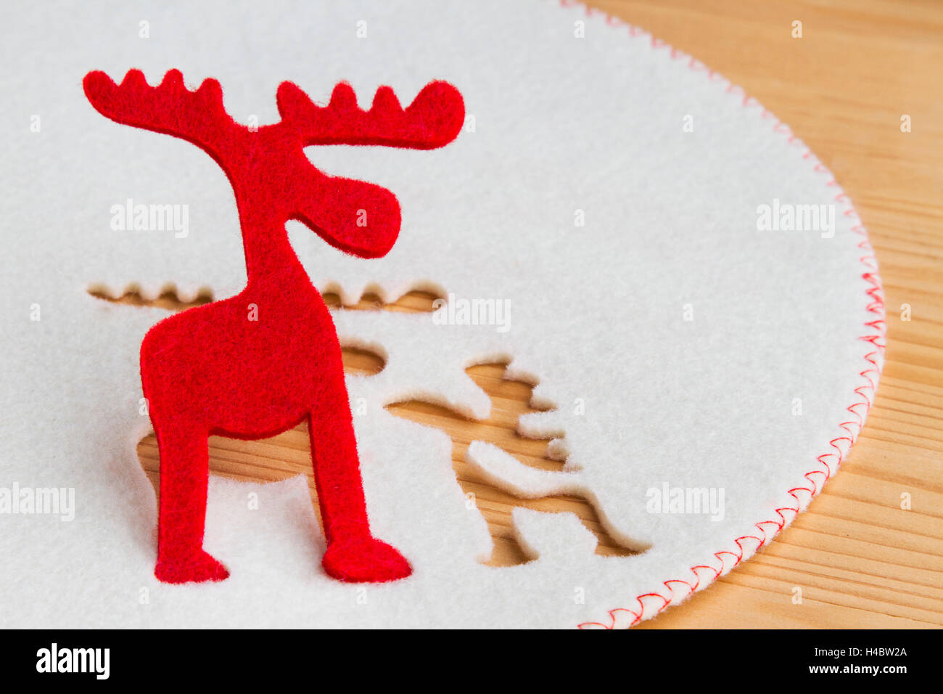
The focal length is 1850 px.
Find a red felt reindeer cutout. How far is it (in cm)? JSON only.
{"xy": [276, 304], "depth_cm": 43.4}
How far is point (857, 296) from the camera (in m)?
0.54
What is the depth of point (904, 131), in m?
0.62
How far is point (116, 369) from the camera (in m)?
0.49
